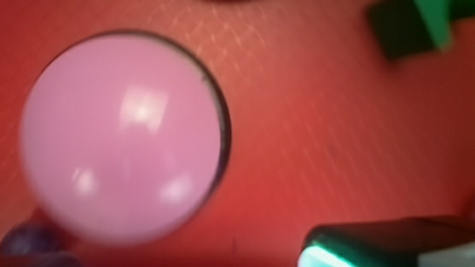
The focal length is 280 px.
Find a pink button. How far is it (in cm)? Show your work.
Location: (125, 139)
Endpoints: (32, 89), (211, 185)
Size in the image = √((211 - 32)² + (185 - 89)²) = 203 px
Actual size ≈ 7.1 cm
Depth = focal length · actual size / size in the image = 280 · 7.1 / 203 = 9.8 cm
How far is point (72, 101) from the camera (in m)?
0.094
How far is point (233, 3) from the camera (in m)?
0.127
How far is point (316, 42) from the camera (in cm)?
13.3
